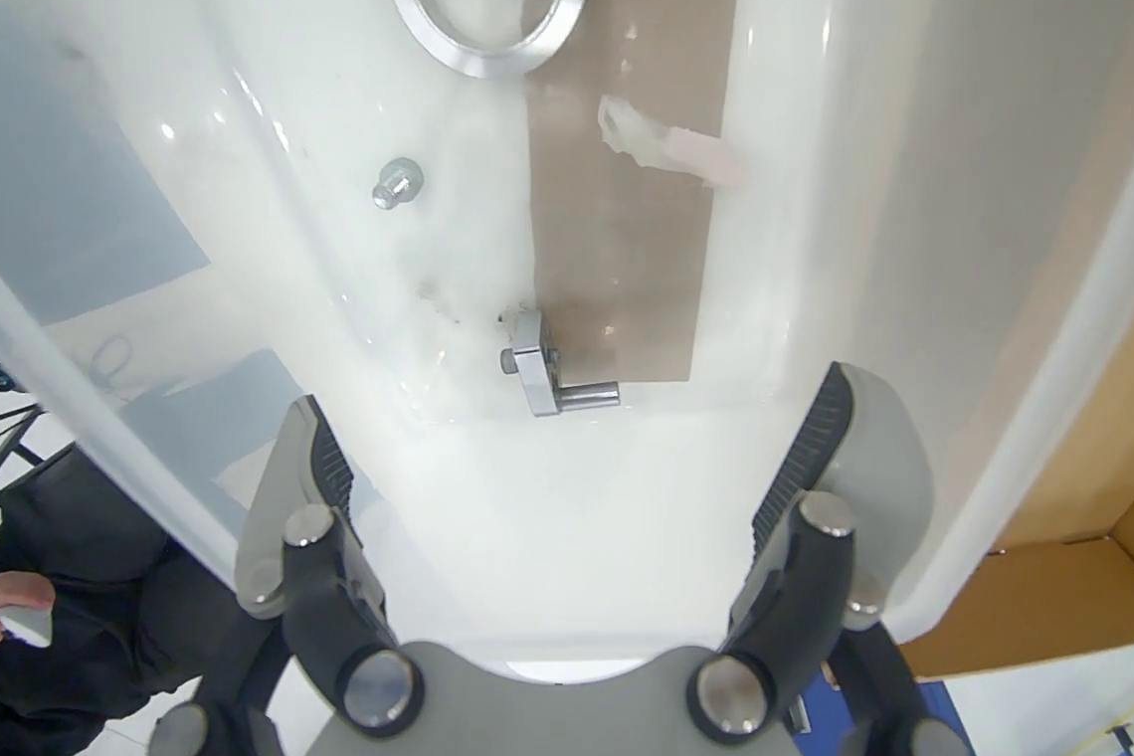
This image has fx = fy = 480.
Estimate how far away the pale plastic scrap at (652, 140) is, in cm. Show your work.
Physical size ≈ 4.7 cm
Opposite edges: (598, 119), (734, 173)
Size in pixels = √((734 - 598)² + (173 - 119)²) = 146 px
Distance = focal length · physical size / size in pixels = 480 · 4.7 / 146 = 15.5 cm
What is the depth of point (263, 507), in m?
0.09
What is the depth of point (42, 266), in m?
0.08
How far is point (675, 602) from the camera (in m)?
0.32
